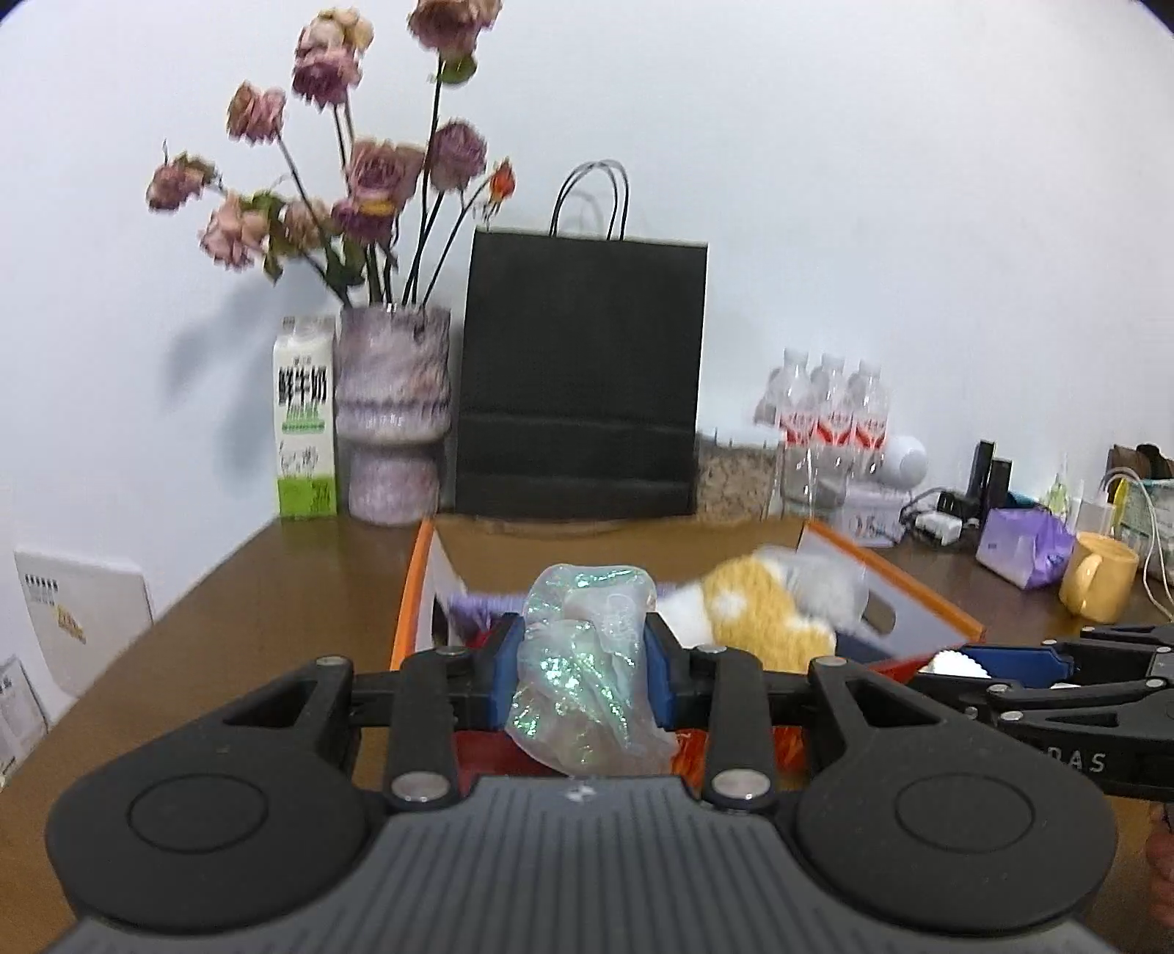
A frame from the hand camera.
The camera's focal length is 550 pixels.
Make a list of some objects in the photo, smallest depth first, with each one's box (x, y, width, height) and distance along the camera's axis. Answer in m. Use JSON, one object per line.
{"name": "yellow plush toy", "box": [658, 556, 177, 117], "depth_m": 0.288}
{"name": "dried rose", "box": [293, 46, 69, 64], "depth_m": 0.325}
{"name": "dried rose", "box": [227, 81, 58, 63], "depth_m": 0.368}
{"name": "dried rose", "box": [146, 159, 62, 52], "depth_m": 0.376}
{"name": "dried rose", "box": [200, 193, 68, 76], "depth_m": 0.384}
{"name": "dried rose", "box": [346, 139, 79, 74], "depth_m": 0.395}
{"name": "dried rose", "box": [331, 197, 64, 47], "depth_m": 0.422}
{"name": "dried rose", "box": [430, 120, 56, 72], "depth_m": 0.424}
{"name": "purple tissue pack", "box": [976, 509, 99, 81], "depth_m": 0.474}
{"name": "dried rose", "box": [282, 198, 53, 53], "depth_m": 0.497}
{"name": "marbled flower vase", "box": [335, 305, 116, 220], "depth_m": 0.535}
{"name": "milk carton", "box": [274, 317, 63, 200], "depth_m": 0.545}
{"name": "clear water bottle", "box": [768, 349, 49, 168], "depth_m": 0.658}
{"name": "clear water bottle", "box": [812, 354, 42, 165], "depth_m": 0.659}
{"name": "clear water bottle", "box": [852, 361, 38, 118], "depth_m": 0.675}

